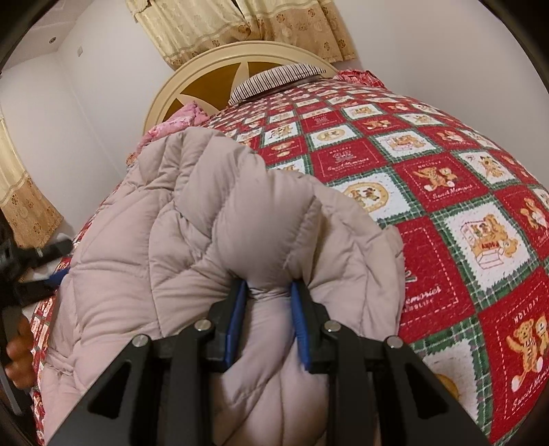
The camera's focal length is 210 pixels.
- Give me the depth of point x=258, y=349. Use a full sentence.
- Looking through the camera, point x=258, y=349 is about 79 mm away.
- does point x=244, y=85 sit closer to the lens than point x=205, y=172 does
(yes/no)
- no
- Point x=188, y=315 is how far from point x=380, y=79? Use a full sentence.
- Going straight from point x=380, y=79 to point x=188, y=315 covers 2040 mm.
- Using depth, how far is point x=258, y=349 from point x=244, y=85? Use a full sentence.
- The straight-line distance between point x=258, y=349 and point x=244, y=85 is 1451 mm.
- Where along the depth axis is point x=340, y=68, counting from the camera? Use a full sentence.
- The camera sees point x=340, y=68 at a depth of 1221 mm.
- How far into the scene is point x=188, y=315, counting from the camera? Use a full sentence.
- The estimated depth of point x=188, y=315 from the camera is 100 mm.
